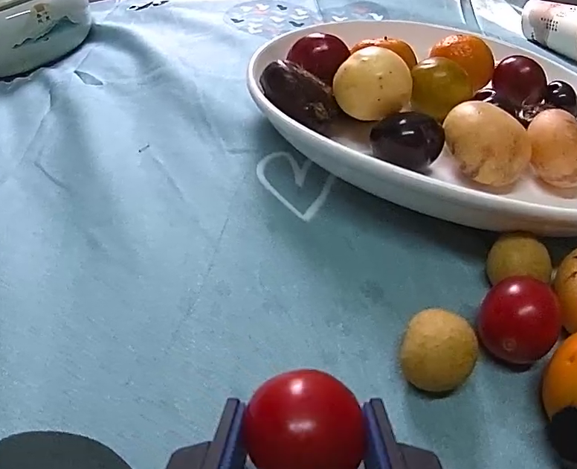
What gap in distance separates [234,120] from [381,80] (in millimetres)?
97

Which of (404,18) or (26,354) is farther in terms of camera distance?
(404,18)

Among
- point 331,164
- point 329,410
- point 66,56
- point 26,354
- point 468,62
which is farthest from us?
point 66,56

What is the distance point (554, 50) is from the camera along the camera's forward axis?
42.3 cm

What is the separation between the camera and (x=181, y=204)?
8.25 inches

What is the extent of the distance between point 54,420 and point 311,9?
0.46 metres

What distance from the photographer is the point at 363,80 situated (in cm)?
20.4

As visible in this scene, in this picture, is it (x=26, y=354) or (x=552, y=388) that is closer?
(x=552, y=388)

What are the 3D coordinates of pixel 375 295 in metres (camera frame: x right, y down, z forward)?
(0.033, 0.023, 0.169)

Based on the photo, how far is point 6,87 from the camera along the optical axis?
34.8cm

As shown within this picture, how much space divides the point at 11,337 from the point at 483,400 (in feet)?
0.57

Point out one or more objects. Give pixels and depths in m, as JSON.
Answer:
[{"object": "desk", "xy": [123, 237], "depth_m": 0.193}, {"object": "red tomato", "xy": [305, 432], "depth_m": 0.098}]

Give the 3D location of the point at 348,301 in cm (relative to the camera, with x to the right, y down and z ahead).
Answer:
(2.2, 2.5, 16.7)

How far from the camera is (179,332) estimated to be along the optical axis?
0.515 ft

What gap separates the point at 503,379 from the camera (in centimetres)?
14.1

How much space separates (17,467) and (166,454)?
2.04 inches

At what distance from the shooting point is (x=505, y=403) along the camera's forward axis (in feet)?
0.44

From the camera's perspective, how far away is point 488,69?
279mm
